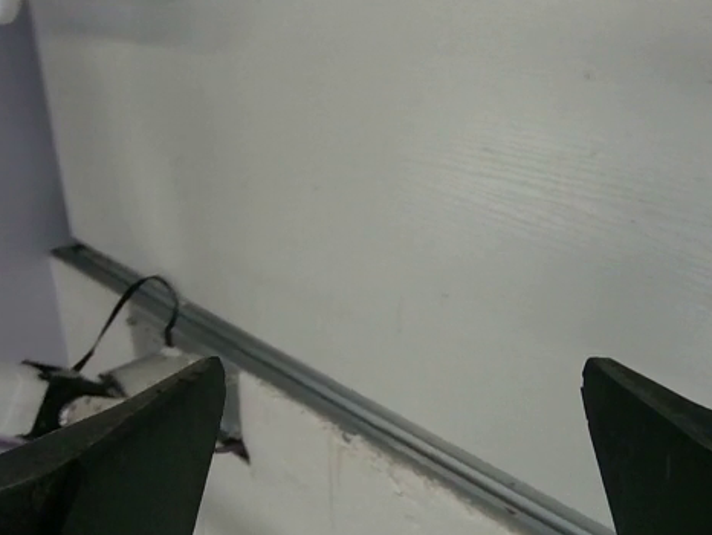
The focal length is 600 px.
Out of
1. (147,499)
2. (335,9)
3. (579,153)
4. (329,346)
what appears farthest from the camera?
(329,346)

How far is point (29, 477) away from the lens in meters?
0.08

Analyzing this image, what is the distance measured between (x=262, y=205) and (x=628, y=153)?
30.2 centimetres

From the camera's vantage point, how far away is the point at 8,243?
2.570ft

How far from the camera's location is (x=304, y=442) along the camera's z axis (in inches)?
21.86

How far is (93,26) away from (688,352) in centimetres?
58.6

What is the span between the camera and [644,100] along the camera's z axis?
0.28 m

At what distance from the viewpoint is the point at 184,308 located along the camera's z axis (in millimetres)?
642

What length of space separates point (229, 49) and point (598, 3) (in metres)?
0.29

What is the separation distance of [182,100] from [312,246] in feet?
0.60

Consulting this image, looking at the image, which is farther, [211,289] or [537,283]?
[211,289]

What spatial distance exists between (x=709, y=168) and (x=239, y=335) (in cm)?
43.8

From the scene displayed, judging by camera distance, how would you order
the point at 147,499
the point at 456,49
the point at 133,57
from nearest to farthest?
the point at 147,499 < the point at 456,49 < the point at 133,57

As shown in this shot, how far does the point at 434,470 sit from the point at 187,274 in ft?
1.04

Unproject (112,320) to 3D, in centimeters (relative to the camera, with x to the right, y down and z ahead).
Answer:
(-29.1, 6.4, 74.5)

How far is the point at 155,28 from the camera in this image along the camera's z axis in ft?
1.75

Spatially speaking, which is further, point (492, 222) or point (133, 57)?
point (133, 57)

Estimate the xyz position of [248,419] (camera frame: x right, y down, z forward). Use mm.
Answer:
(-107, 153, 612)

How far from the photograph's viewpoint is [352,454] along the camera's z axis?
0.51m

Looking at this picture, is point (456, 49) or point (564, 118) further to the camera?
point (456, 49)

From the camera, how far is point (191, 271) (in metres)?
0.61

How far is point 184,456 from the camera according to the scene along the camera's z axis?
0.12 meters

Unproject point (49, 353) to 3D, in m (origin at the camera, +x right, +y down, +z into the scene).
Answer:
(-0.426, 0.121, 0.871)
